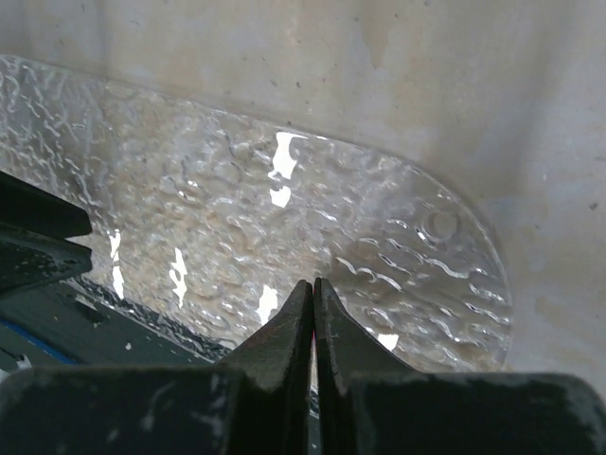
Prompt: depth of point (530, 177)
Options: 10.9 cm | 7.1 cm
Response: 10.9 cm

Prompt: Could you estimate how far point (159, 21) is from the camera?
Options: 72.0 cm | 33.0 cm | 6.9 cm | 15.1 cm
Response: 15.1 cm

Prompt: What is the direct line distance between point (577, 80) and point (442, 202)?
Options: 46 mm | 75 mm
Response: 46 mm

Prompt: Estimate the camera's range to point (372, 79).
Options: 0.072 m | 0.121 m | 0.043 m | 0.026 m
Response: 0.121 m

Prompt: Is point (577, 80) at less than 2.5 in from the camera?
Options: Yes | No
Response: No

